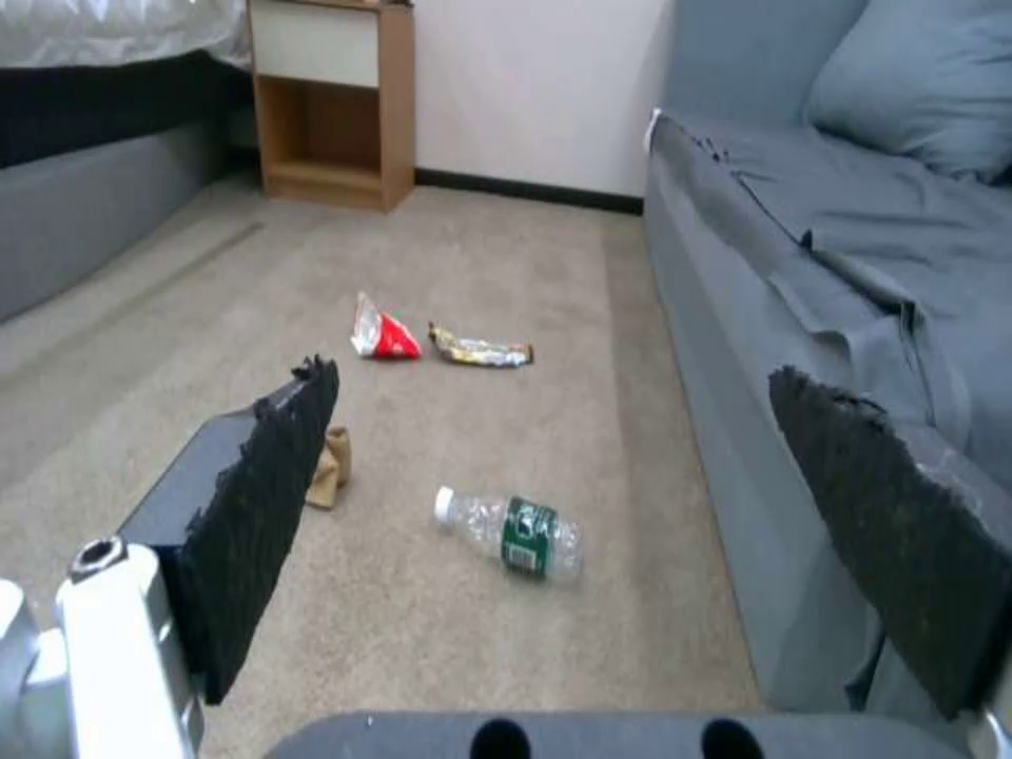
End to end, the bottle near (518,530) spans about 0.179m.
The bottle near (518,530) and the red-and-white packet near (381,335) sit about 0.457m from each other.
